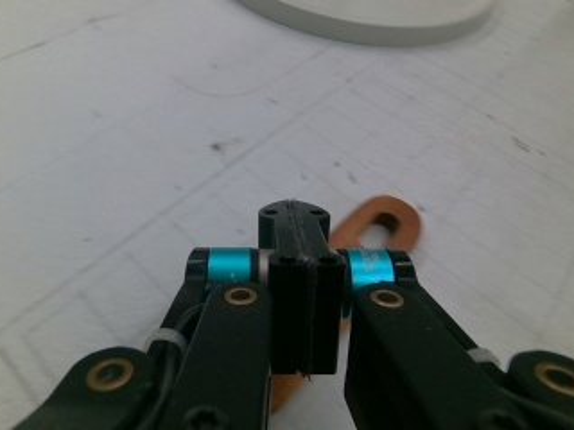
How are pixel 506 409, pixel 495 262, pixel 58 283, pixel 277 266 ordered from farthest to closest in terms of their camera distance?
1. pixel 495 262
2. pixel 58 283
3. pixel 277 266
4. pixel 506 409

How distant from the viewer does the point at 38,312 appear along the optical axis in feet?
0.38

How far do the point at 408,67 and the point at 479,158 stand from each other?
71 millimetres

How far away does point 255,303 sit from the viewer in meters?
0.06

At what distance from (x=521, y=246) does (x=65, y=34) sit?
241 millimetres

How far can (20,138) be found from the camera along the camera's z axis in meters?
0.15

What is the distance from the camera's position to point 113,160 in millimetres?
155

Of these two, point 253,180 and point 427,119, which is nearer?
point 253,180

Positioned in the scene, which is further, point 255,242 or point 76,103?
point 76,103

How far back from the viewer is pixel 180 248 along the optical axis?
0.14m

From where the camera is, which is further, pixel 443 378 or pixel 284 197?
pixel 284 197

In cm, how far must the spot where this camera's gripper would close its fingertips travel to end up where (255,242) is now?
3.1

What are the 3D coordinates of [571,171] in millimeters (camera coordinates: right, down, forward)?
(132, -21, 193)

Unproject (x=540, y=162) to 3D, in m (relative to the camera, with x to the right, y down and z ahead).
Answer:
(0.119, -0.025, 0.194)

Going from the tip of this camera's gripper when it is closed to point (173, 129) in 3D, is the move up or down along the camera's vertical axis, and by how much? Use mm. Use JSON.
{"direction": "up", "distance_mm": 45}

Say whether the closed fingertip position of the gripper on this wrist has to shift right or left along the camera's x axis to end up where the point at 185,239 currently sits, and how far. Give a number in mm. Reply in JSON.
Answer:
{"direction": "left", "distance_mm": 36}

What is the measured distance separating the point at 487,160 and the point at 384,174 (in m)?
0.05

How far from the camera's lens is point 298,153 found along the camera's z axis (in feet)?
0.57

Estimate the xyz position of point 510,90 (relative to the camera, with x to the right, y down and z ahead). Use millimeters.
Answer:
(123, -69, 226)

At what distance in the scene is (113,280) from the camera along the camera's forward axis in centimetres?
12.5

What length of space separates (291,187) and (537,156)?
0.12m

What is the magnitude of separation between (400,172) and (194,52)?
0.12 metres

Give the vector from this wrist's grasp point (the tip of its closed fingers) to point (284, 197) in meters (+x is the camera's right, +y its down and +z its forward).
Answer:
(-0.001, -0.014, 0.043)

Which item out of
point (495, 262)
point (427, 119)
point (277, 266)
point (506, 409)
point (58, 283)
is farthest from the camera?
point (427, 119)

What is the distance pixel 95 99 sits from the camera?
173 mm

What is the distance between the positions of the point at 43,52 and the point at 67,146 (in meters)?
0.07

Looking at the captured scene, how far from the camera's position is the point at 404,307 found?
0.215 feet
